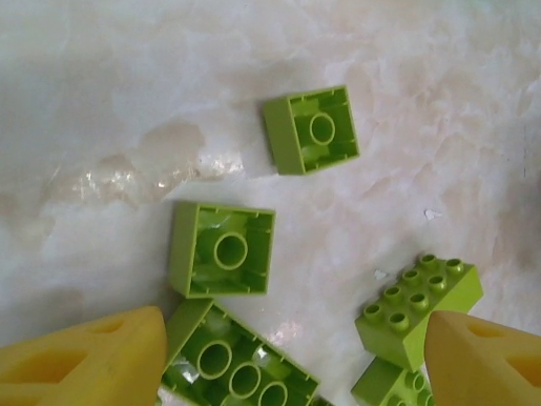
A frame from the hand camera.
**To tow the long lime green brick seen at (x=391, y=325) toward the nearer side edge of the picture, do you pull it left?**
no

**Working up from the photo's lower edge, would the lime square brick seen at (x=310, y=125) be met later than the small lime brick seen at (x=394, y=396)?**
yes

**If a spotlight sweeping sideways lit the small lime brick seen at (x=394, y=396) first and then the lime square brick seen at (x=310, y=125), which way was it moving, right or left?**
left

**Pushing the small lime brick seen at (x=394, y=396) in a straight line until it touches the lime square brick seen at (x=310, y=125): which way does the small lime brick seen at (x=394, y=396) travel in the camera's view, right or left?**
left

